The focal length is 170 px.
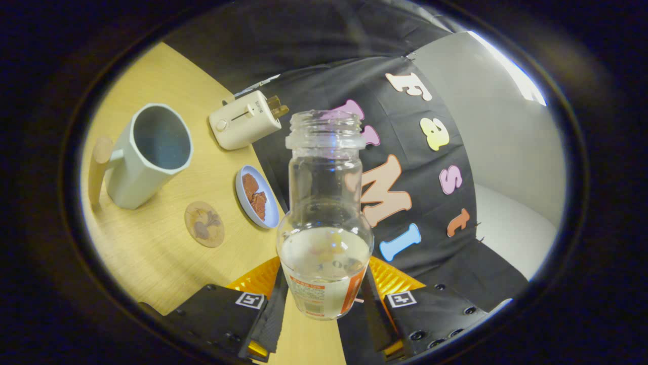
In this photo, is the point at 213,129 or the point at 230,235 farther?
the point at 213,129

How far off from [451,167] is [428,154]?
0.273m

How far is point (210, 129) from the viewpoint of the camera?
350 mm

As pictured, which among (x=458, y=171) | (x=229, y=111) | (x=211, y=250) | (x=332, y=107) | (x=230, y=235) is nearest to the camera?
(x=211, y=250)

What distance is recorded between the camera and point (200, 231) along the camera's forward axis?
0.666 ft

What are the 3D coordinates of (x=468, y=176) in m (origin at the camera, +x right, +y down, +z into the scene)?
(1.159, -0.120, 1.009)

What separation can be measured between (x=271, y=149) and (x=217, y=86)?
491 mm

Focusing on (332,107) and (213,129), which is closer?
(213,129)

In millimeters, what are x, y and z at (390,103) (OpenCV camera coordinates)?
(399, -628, 885)

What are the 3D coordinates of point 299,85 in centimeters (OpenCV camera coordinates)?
(-16.6, -69.3, 78.9)

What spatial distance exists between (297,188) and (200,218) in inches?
9.70

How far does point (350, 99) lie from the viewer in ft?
2.791

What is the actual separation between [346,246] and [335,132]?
2.69 inches

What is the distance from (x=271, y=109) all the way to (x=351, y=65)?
84.4cm

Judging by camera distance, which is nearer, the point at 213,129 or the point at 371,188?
the point at 213,129

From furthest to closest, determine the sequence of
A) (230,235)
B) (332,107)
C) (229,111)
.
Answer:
(332,107) → (229,111) → (230,235)

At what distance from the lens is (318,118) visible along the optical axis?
7.4 centimetres

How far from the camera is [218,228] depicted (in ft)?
0.835

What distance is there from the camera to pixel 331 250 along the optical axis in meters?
0.084

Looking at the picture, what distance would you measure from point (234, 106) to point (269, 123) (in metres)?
0.122

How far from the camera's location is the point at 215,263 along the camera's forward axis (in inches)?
7.94

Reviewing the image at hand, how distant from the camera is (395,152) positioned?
0.900 m

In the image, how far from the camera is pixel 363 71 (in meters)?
0.837
